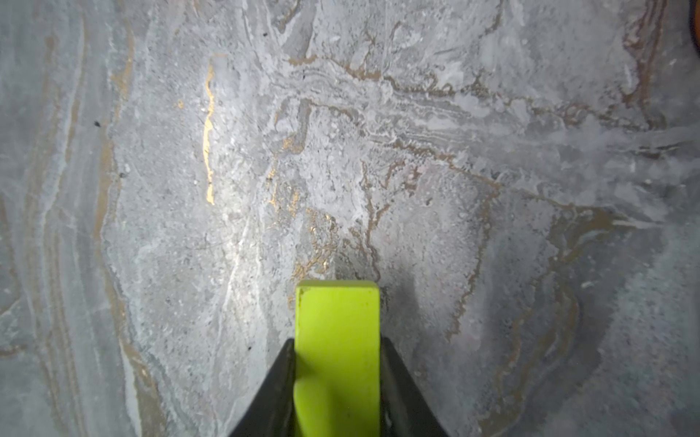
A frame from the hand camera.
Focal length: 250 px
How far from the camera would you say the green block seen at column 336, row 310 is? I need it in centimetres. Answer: ~8.2 centimetres
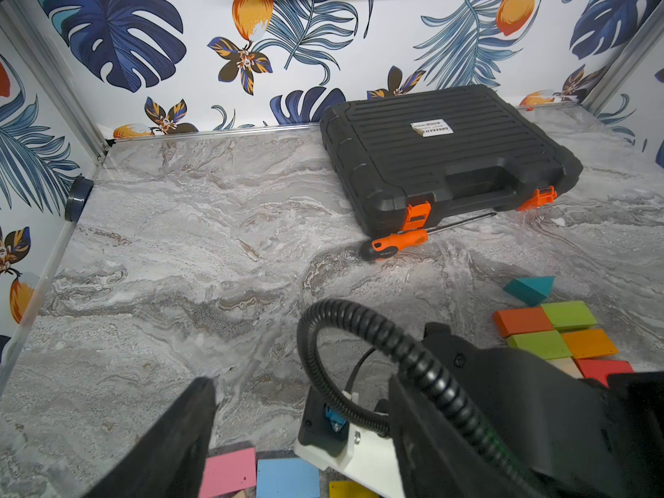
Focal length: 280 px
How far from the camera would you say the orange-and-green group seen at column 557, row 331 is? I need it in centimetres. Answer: ~38.3 centimetres
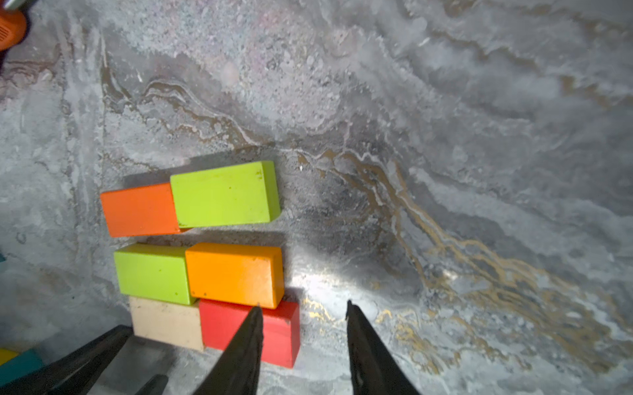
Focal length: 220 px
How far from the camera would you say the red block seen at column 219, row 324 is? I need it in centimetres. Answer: ~13.3 centimetres
